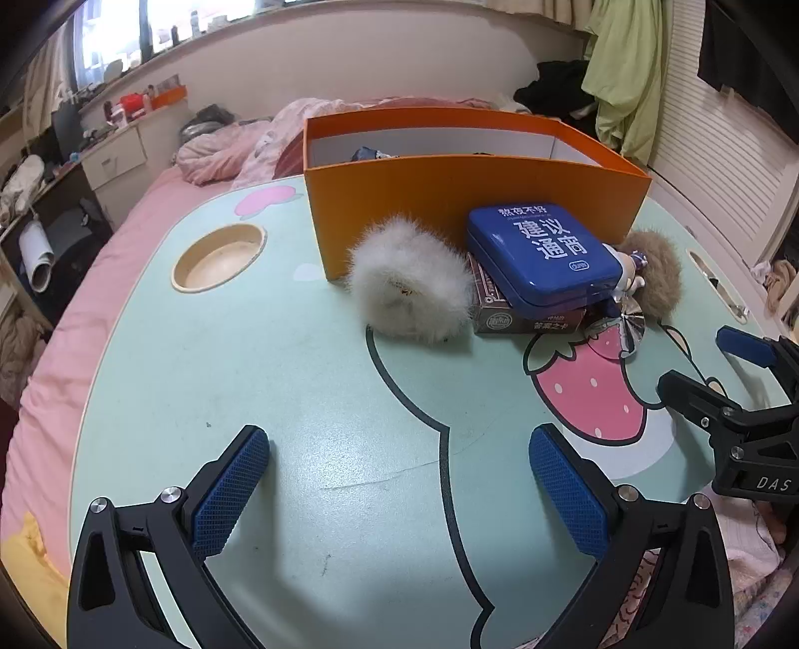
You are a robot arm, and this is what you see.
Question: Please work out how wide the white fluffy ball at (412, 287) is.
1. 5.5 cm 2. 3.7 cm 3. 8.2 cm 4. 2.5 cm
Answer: 1.

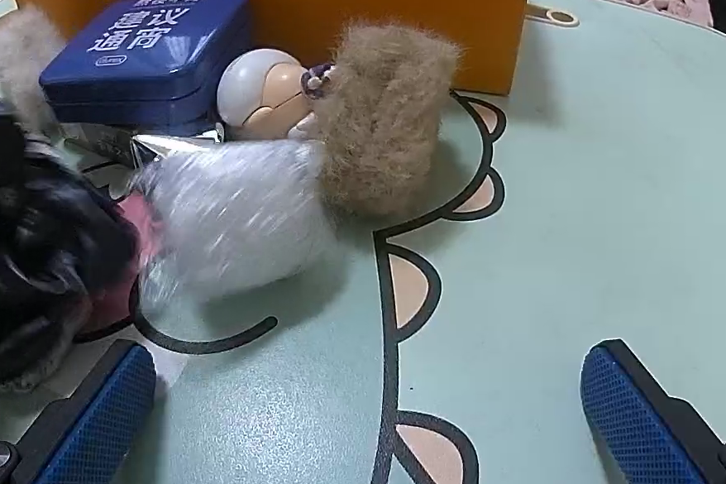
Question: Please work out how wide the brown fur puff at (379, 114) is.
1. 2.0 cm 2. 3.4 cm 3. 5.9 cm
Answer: 2.

